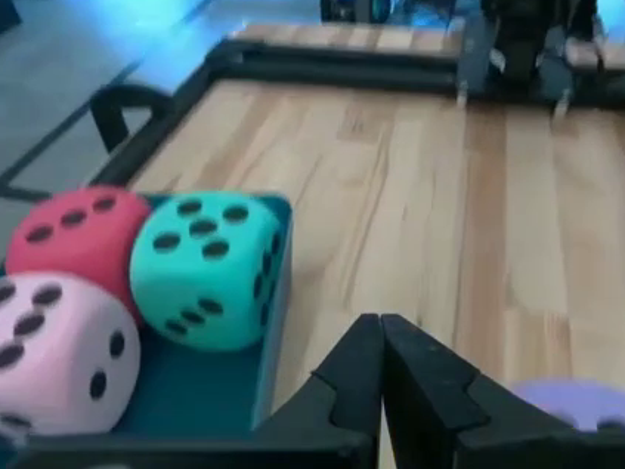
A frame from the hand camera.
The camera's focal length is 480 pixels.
Which would be the incorrect pick if the instruction was 'take the one on the right in this view', the turquoise die at pixel (210, 238) or the red die at pixel (76, 234)? Answer: the red die
If this photo were flipped left to right, would the turquoise die at pixel (210, 238) appear to the left or right of the pink die at pixel (33, 354)? Answer: left
